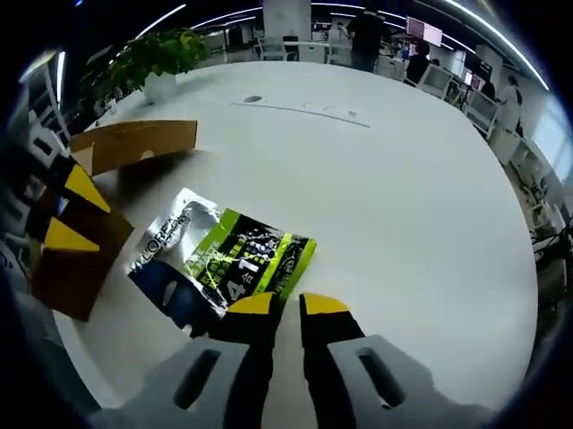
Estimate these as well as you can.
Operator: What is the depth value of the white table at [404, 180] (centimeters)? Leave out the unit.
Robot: 20.3
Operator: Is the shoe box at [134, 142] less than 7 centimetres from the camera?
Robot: No.
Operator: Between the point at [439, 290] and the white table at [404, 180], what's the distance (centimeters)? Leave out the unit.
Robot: 13.9
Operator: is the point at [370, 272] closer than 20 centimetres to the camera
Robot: Yes.
